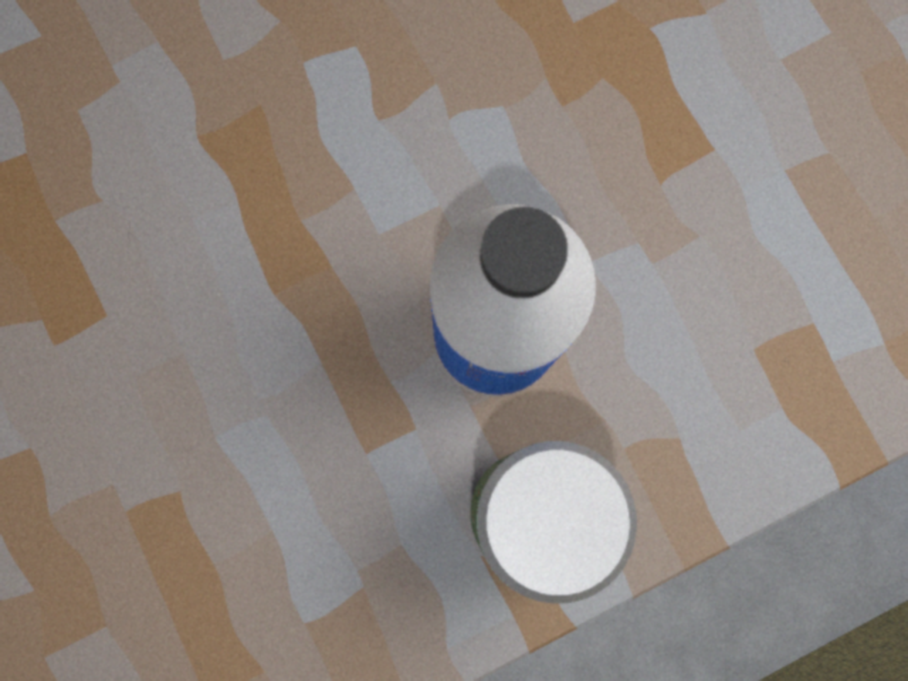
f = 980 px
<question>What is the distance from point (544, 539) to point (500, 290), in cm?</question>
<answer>roughly 11.5 cm</answer>
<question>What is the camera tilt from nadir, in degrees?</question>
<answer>roughly 8°</answer>
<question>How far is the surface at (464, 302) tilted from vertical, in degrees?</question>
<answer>roughly 27°</answer>
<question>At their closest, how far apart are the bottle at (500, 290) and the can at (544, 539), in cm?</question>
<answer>roughly 3.0 cm</answer>
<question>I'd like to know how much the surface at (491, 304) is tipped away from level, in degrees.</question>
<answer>roughly 63°</answer>
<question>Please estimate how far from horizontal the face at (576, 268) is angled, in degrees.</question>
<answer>roughly 63°</answer>
